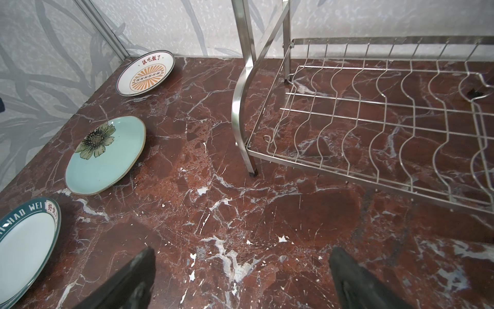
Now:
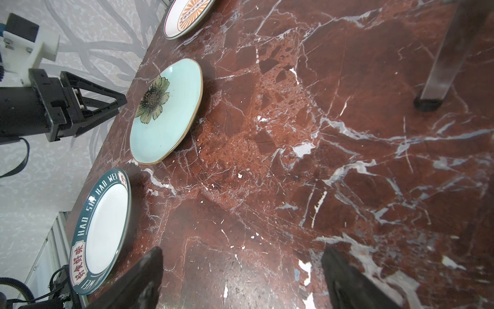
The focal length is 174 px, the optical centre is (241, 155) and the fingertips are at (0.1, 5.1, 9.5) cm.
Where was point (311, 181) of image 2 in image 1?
[203, 208]
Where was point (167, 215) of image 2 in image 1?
[98, 237]
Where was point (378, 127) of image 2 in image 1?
[235, 182]
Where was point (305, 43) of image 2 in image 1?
[213, 129]
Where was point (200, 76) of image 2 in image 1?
[144, 132]
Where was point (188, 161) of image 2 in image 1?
[124, 194]
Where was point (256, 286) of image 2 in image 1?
[163, 275]
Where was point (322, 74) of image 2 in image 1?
[217, 149]
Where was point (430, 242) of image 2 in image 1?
[244, 234]
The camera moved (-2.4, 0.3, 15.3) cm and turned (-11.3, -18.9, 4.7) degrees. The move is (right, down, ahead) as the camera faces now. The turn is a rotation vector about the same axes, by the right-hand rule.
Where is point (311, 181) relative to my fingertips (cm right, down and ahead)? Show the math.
Same point in image 1: (203, 208)
Lens distortion: small
With the camera's turn undone = (203, 208) rotated by (11.3, 18.9, -4.7) degrees = (264, 172)
Disparity in x = 264 - 311 = -47 px
Pixels from centre = 264 - 241 = 23 px
Depth = (focal length * move right - pixels from centre * move ahead) / disparity = (174 * (-2.4) - 23 * 15.3) / (-47) = (-417.6 - 351.9) / (-47) = -769.5 / (-47) = 16.4 cm
Right of the camera ≈ 6.7 cm
Down from the camera ≈ 2.3 cm
From the fingertips = (right, down, depth) - fingertips = (6.7, 2.3, 16.4) - (0.1, 5.1, 9.5) = (6.6, -2.8, 6.9) cm
Would the fingertips close on that exact spot? no
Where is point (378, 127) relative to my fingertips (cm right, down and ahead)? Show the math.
Same point in image 1: (235, 182)
Lens distortion: small
With the camera's turn undone = (235, 182) rotated by (11.3, 18.9, -4.7) degrees = (295, 146)
Disparity in x = 295 - 378 = -83 px
Pixels from centre = 295 - 241 = 54 px
Depth = (focal length * move right - pixels from centre * move ahead) / disparity = (174 * (-2.4) - 54 * 15.3) / (-83) = (-417.6 - 826.2) / (-83) = -1243.8 / (-83) = 15.0 cm
Right of the camera ≈ 12.0 cm
Down from the camera ≈ -2.2 cm
From the fingertips = (right, down, depth) - fingertips = (12.0, -2.2, 15.0) - (0.1, 5.1, 9.5) = (11.9, -7.3, 5.5) cm
Would the fingertips close on that exact spot? no
